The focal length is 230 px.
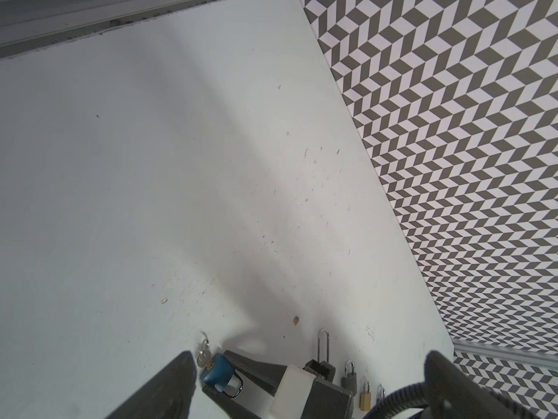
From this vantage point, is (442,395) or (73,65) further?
(73,65)

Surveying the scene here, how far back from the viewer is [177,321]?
0.703 feet

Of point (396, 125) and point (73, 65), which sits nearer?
point (73, 65)

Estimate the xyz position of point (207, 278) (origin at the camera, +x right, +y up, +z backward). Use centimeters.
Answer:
(-6.9, -6.6, -23.8)

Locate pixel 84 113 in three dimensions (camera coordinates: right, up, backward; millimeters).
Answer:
(-144, 66, -203)

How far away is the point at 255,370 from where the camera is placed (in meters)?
0.210

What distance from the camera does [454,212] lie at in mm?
517

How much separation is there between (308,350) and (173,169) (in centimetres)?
26.6

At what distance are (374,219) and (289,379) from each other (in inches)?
15.98

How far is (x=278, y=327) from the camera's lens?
0.928 ft

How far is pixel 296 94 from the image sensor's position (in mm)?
379

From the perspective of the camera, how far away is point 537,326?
57.3 centimetres

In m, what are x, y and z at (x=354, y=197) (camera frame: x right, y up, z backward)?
(0.154, 0.021, -0.449)

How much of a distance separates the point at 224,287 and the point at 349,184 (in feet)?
0.991

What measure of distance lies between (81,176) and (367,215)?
436 mm

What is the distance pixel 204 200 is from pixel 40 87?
0.127 m

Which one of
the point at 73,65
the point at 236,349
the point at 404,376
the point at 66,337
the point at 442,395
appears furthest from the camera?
the point at 404,376

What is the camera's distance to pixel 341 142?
0.446 meters

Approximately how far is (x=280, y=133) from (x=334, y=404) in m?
0.298

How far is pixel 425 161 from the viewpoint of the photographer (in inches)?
19.21

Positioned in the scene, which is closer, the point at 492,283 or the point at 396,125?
the point at 396,125

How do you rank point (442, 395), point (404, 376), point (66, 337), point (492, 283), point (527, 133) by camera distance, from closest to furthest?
point (442, 395) < point (66, 337) < point (527, 133) < point (404, 376) < point (492, 283)

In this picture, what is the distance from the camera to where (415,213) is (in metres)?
0.575
